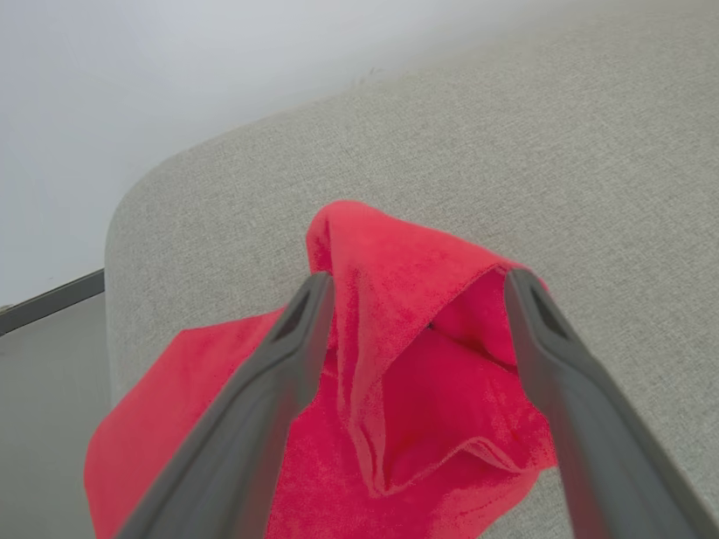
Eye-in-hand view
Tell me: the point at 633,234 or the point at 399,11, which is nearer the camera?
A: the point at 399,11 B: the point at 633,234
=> B
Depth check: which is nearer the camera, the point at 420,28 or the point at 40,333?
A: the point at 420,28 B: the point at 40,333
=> A
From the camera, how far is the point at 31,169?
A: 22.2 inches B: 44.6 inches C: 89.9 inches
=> A
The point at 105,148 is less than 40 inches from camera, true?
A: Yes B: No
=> A
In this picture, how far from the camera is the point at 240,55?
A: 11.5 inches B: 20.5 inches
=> B
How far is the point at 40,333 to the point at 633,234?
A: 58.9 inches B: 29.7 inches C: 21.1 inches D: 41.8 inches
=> B
